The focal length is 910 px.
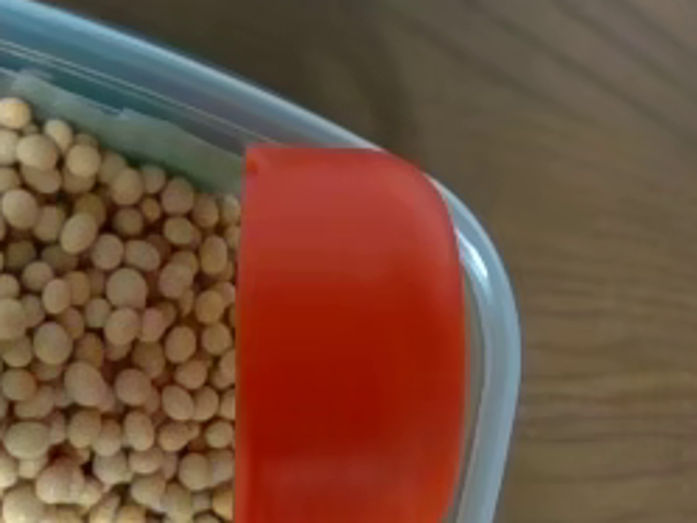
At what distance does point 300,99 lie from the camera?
0.25 metres

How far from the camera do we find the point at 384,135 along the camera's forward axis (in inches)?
10.47

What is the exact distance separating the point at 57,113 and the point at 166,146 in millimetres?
21

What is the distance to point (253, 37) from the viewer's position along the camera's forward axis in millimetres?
245

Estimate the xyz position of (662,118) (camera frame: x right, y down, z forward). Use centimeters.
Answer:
(10.4, -4.7, 32.7)

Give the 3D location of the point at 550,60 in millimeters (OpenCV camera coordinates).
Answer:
(62, -63, 301)

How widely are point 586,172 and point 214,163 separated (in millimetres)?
172

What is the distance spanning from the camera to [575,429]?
300mm

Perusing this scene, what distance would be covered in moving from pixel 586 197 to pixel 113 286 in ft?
0.62

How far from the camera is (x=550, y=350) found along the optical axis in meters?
0.30

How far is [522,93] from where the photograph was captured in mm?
294

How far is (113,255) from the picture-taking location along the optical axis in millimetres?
163

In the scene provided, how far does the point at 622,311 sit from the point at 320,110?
128 millimetres

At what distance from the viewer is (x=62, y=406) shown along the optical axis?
15.8 cm

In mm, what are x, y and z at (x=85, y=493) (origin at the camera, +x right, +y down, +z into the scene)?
(-48, 43, 160)

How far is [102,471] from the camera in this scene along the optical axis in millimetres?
162
